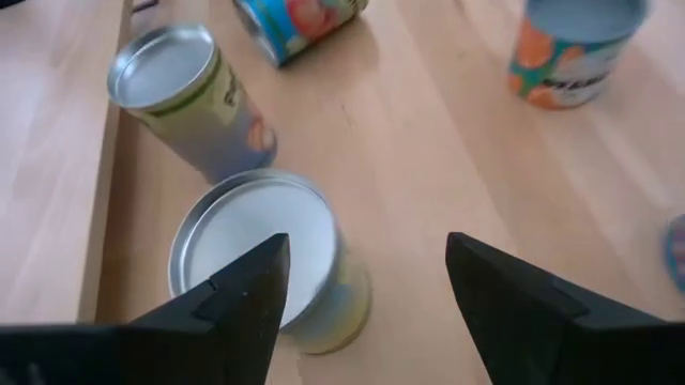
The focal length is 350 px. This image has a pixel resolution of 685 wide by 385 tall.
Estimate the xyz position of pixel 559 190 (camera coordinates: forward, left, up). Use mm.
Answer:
(214, -135, 1)

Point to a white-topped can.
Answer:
(255, 216)

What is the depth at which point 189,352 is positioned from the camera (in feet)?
0.155

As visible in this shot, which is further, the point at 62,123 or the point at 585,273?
the point at 62,123

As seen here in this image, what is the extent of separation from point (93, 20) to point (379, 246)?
1.185 ft

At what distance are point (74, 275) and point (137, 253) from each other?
0.175ft

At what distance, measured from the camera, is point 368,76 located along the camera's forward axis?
292mm

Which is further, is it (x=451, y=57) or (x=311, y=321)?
(x=451, y=57)

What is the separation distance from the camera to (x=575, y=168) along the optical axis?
218 mm

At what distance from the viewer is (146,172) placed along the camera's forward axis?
0.297 m

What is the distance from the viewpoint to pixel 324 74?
12.01 inches

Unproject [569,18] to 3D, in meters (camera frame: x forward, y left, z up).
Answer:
(0.202, -0.135, 0.103)

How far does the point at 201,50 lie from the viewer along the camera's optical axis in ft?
0.652

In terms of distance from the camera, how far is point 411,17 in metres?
0.314

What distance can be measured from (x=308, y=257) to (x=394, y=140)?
15.6cm

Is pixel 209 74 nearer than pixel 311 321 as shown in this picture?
No

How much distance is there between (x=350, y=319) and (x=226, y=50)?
0.297 m

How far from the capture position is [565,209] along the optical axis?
0.208m
